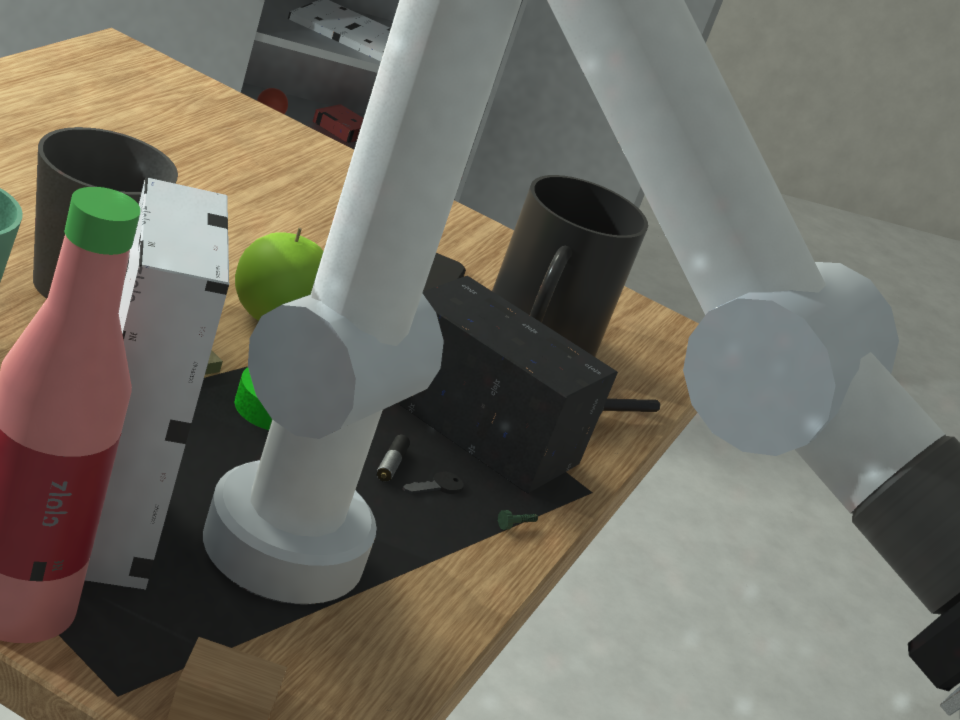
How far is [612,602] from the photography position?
2398 millimetres

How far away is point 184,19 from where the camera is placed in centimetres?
273.1

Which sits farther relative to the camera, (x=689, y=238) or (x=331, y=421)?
(x=331, y=421)

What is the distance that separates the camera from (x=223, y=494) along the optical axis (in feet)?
2.939

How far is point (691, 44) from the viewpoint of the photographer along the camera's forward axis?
708 millimetres

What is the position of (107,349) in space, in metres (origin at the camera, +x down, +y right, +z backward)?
(-0.005, -0.168, -0.738)

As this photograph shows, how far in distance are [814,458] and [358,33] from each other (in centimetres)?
228.0

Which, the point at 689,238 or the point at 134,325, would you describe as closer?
the point at 689,238

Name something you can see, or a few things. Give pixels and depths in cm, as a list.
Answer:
- mug (571,257): 116.9 cm
- bottle (63,420): 73.6 cm

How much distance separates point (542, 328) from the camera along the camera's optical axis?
1088mm

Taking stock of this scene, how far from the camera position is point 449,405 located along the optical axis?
3.526 feet

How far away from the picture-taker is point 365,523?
0.914 meters

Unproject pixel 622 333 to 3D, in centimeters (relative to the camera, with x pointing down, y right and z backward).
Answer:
(-2.1, 11.3, -129.7)

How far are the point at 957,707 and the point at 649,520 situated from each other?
6.452 feet

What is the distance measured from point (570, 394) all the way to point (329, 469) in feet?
0.695

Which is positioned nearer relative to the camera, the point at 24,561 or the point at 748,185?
the point at 748,185

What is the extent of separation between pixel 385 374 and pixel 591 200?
44.9 cm

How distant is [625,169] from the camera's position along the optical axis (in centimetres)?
258.5
